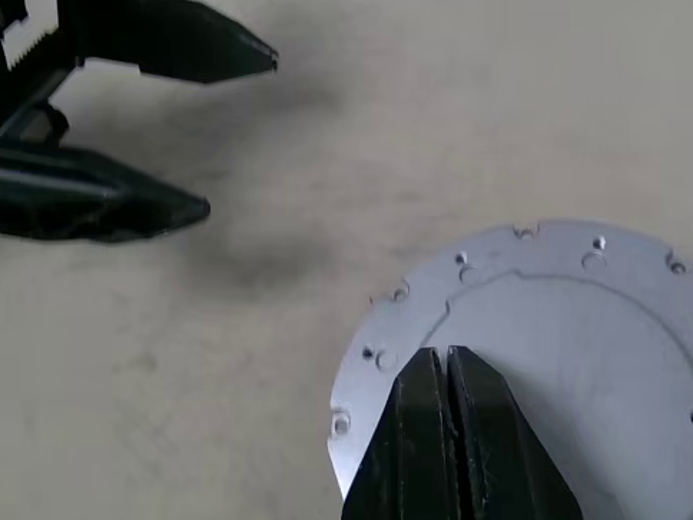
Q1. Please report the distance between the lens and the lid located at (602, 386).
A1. That's 9.3 cm.

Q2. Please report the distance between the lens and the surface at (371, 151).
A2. That's 20.4 cm.

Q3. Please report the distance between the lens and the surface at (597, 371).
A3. That's 9.5 cm.

